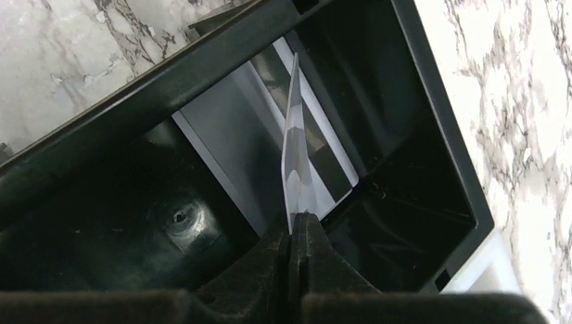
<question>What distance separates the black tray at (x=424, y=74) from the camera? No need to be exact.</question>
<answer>12 centimetres</answer>
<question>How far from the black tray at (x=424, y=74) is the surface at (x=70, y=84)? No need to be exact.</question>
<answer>12 centimetres</answer>
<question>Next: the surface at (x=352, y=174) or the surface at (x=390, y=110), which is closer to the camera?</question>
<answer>The surface at (x=390, y=110)</answer>
